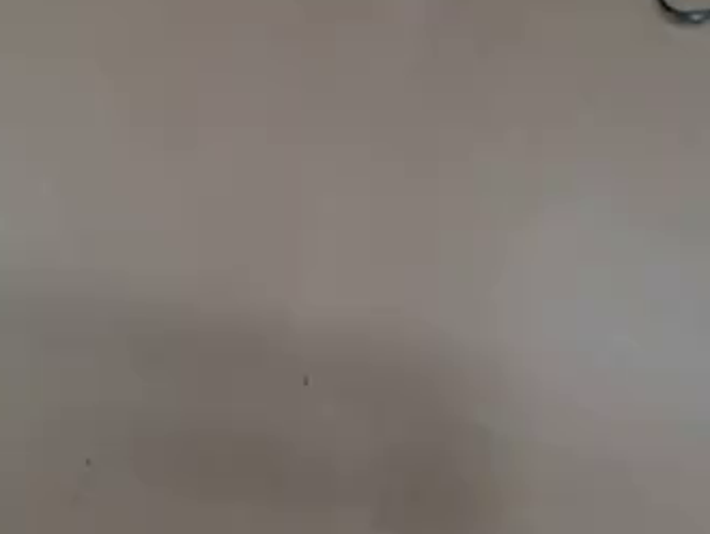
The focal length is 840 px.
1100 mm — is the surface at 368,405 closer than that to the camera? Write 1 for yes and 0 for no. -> 1
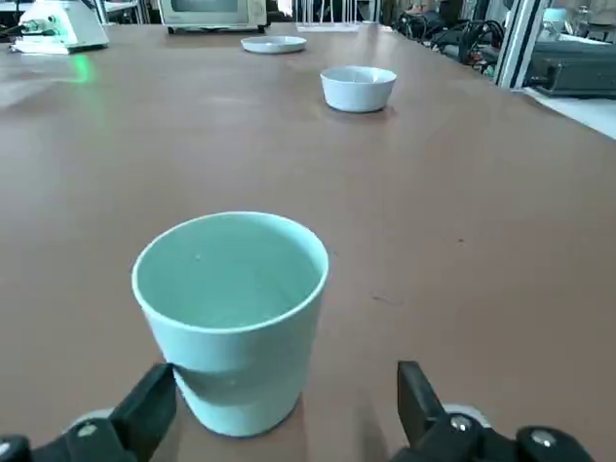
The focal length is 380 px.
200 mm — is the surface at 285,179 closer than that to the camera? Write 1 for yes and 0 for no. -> 0
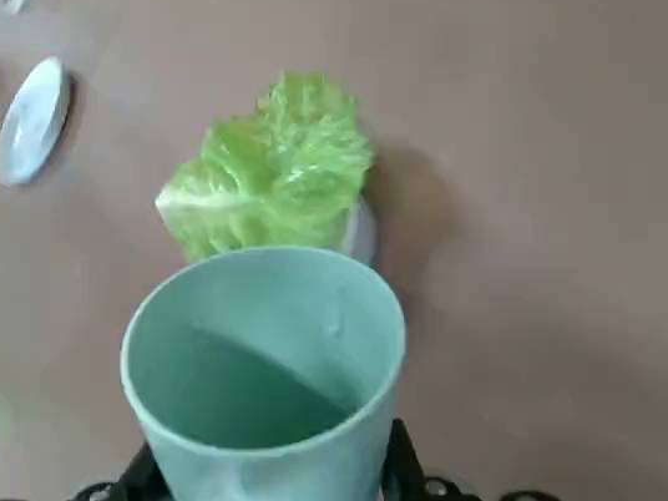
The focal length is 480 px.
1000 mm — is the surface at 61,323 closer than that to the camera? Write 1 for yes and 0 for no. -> 1
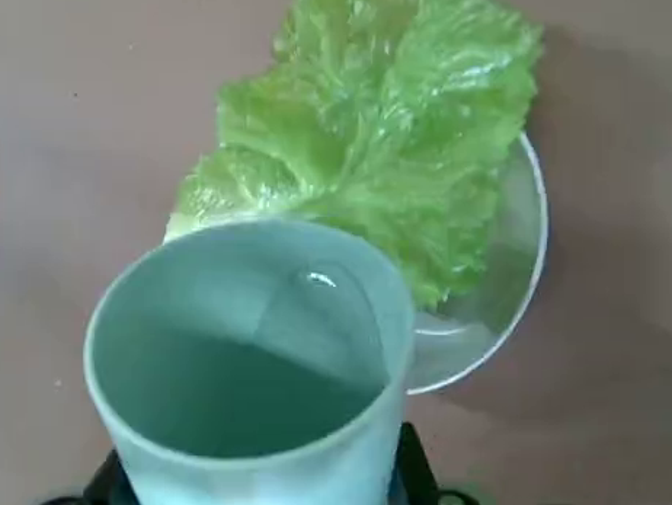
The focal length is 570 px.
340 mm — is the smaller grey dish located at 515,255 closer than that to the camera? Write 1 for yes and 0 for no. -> 1
